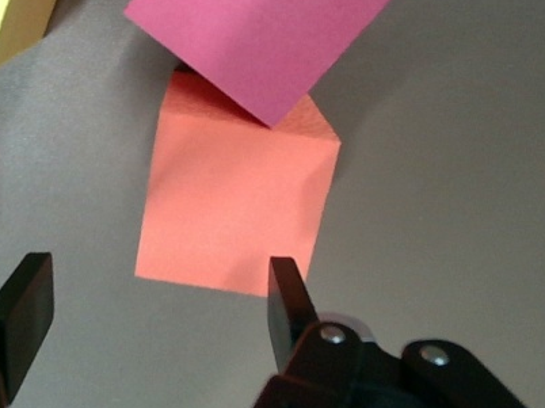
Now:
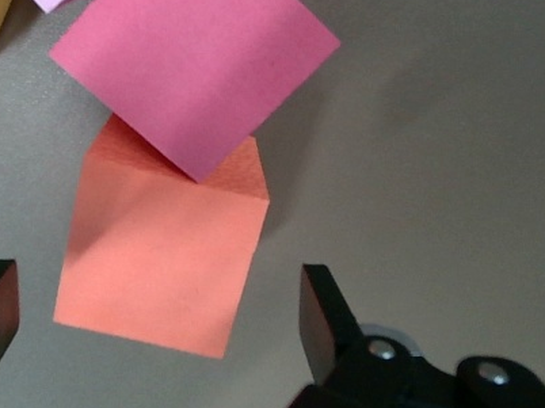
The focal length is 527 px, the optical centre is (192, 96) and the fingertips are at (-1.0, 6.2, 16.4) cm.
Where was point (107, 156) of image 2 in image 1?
[181, 110]
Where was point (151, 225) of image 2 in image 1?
[226, 174]
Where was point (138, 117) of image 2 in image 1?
[212, 67]
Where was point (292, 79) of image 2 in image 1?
[358, 20]
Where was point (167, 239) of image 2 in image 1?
[242, 187]
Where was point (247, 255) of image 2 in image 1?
[321, 196]
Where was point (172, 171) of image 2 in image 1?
[245, 120]
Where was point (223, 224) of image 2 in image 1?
[296, 168]
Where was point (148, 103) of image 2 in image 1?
[221, 53]
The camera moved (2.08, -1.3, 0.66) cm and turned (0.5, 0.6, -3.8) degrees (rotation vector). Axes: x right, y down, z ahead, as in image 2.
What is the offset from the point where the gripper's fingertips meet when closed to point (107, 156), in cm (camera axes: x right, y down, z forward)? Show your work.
Match in image 1: (181, 110)
Lens distortion: small
Without the rotation = (181, 110) rotated by (-0.5, -0.6, 3.8) degrees = (174, 114)
Parallax in x = 174 − 107 = 67 px
Pixels from centre = 174 − 192 = -18 px
Depth = (focal length × move right − pixels from centre × move ahead) ÷ parallax = (527 × 2.08 − (-18) × 0.66) ÷ 67 = (1096.16 − (-11.88)) ÷ 67 = 1108.04 ÷ 67 = 16.5 cm
Right of the camera = (x − centre x) × depth ÷ focal length = (107 − 192) × 16.5 ÷ 527 = -2.7 cm
Down from the camera = (y − centre y) × depth ÷ focal length = (156 − 96) × 16.5 ÷ 527 = 1.9 cm
From the fingertips = (right, down, depth) − fingertips = (-2.7, 1.9, 16.5) − (-1.0, 6.2, 16.4) = (-1.7, -4.3, 0.1) cm
If I closed now, would that point be between the fingertips? no
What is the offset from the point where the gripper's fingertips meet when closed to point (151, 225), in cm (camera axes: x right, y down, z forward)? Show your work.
Match in image 1: (226, 174)
Lens distortion: small
Without the rotation = (226, 174) rotated by (-0.5, -0.6, 3.8) degrees = (215, 181)
Parallax in x = 215 − 151 = 64 px
Pixels from centre = 215 − 192 = 23 px
Depth = (focal length × move right − pixels from centre × move ahead) ÷ parallax = (527 × 2.08 − 23 × 0.66) ÷ 64 = (1096.16 − 15.18) ÷ 64 = 1080.98 ÷ 64 = 16.9 cm
Right of the camera = (x − centre x) × depth ÷ focal length = (151 − 192) × 16.9 ÷ 527 = -1.3 cm
Down from the camera = (y − centre y) × depth ÷ focal length = (225 − 96) × 16.9 ÷ 527 = 4.1 cm
From the fingertips = (right, down, depth) − fingertips = (-1.3, 4.1, 16.9) − (-1.0, 6.2, 16.4) = (-0.3, -2.1, 0.5) cm
If I closed now, would that point be between the fingertips? no
